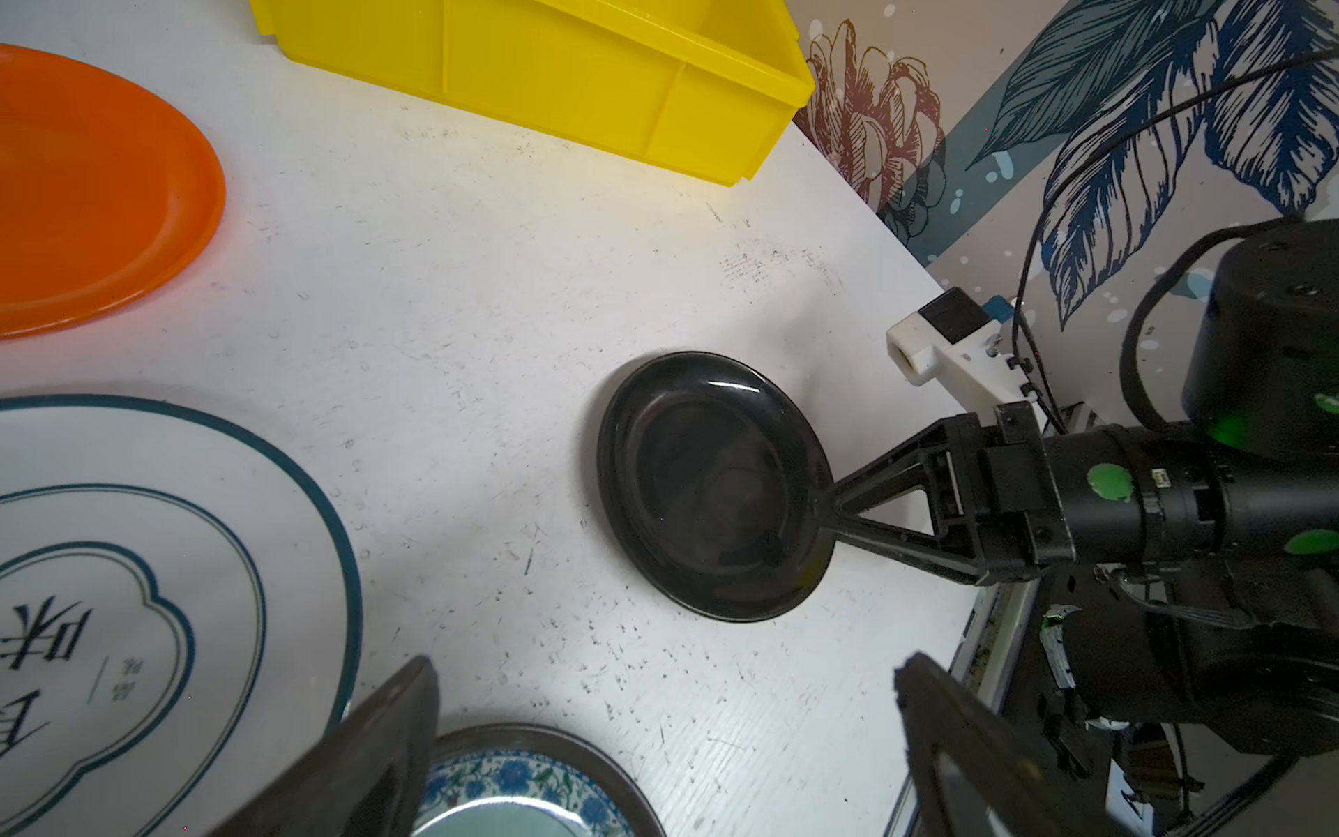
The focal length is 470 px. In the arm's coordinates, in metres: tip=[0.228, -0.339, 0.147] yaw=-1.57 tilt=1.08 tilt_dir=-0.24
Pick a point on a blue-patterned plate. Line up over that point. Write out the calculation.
Blue-patterned plate: at (518, 780)
Spot straight below the gripper: (539, 701)
Gap right in the image ≈ -0.005 m
Gap up in the image ≈ -0.024 m
Image right, in the arm's axes = (cos(yaw), sin(yaw)) = (cos(-1.57), sin(-1.57)) = (0.001, -1.000)
Image up, in the arm's axes = (-sin(yaw), cos(yaw)) = (1.000, 0.001)
Move = gap right × image right + gap up × image up = -0.005 × (0.001, -1.000) + (-0.024) × (1.000, 0.001) = (-0.024, 0.005) m
Goal = tip + move = (0.228, -0.339) + (-0.024, 0.005) = (0.204, -0.334) m
Distance to move = √((-0.024)² + 0.005²) = 0.025 m
Lined up before moving (within 0.02 m)? 0.025 ≥ 0.02, so no
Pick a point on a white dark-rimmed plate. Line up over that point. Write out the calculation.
White dark-rimmed plate: at (183, 605)
Spot straight below the gripper: (539, 701)
Gap right in the image ≈ -0.129 m
Gap up in the image ≈ 0.026 m
Image right, in the arm's axes = (cos(yaw), sin(yaw)) = (cos(-1.57), sin(-1.57)) = (0.001, -1.000)
Image up, in the arm's axes = (-sin(yaw), cos(yaw)) = (1.000, 0.001)
Move = gap right × image right + gap up × image up = -0.129 × (0.001, -1.000) + 0.026 × (1.000, 0.001) = (0.026, 0.129) m
Goal = tip + move = (0.228, -0.339) + (0.026, 0.129) = (0.254, -0.210) m
Distance to move = √(0.026² + 0.129²) = 0.132 m
Lined up before moving (within 0.02 m)? 0.132 ≥ 0.02, so no
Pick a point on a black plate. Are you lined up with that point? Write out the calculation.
Black plate: at (713, 469)
Spot straight below the gripper: (539, 701)
Gap right in the image ≈ 0.087 m
Gap up in the image ≈ 0.115 m
Image right, in the arm's axes = (cos(yaw), sin(yaw)) = (cos(-1.57), sin(-1.57)) = (0.001, -1.000)
Image up, in the arm's axes = (-sin(yaw), cos(yaw)) = (1.000, 0.001)
Move = gap right × image right + gap up × image up = 0.087 × (0.001, -1.000) + 0.115 × (1.000, 0.001) = (0.115, -0.087) m
Goal = tip + move = (0.228, -0.339) + (0.115, -0.087) = (0.343, -0.426) m
Distance to move = √(0.115² + (-0.087)²) = 0.144 m
Lined up (within 0.02 m)? 0.144 ≥ 0.02, so no
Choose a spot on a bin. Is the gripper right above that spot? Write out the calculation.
Bin: at (671, 82)
Spot straight below the gripper: (539, 701)
Gap right in the image ≈ 0.028 m
Gap up in the image ≈ 0.352 m
Image right, in the arm's axes = (cos(yaw), sin(yaw)) = (cos(-1.57), sin(-1.57)) = (0.001, -1.000)
Image up, in the arm's axes = (-sin(yaw), cos(yaw)) = (1.000, 0.001)
Move = gap right × image right + gap up × image up = 0.028 × (0.001, -1.000) + 0.352 × (1.000, 0.001) = (0.352, -0.028) m
Goal = tip + move = (0.228, -0.339) + (0.352, -0.028) = (0.580, -0.367) m
Distance to move = √(0.352² + (-0.028)²) = 0.353 m
Lined up (within 0.02 m)? 0.353 ≥ 0.02, so no
